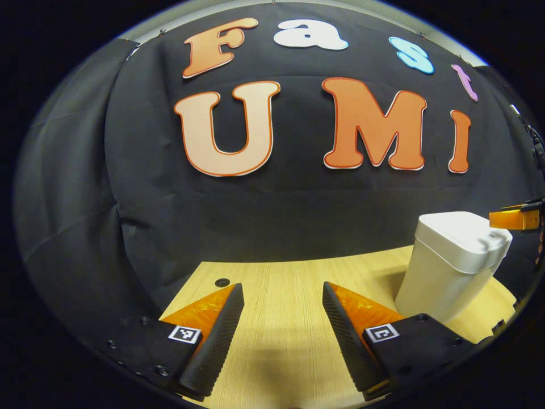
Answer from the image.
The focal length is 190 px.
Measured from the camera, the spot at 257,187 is 20.4in away.
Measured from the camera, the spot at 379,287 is 16.7in away.
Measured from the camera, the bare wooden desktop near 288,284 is 20.2in away.
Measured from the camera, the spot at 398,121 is 15.5in away.
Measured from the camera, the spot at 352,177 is 19.3in away.
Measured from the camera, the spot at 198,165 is 19.5in away.
